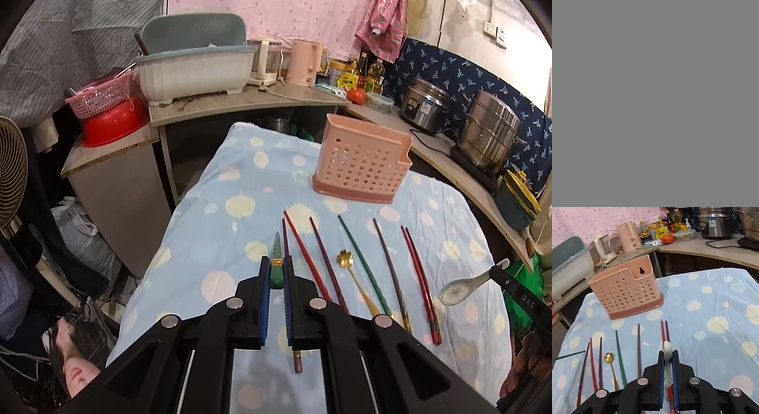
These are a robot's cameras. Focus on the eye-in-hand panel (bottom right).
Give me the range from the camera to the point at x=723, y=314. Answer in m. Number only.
0.289
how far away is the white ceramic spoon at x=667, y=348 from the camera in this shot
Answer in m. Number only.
0.116
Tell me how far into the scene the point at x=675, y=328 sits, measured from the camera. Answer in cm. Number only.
31.2
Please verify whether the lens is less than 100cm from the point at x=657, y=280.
yes
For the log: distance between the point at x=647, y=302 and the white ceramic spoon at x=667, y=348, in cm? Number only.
28.2
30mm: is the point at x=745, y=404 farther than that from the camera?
yes
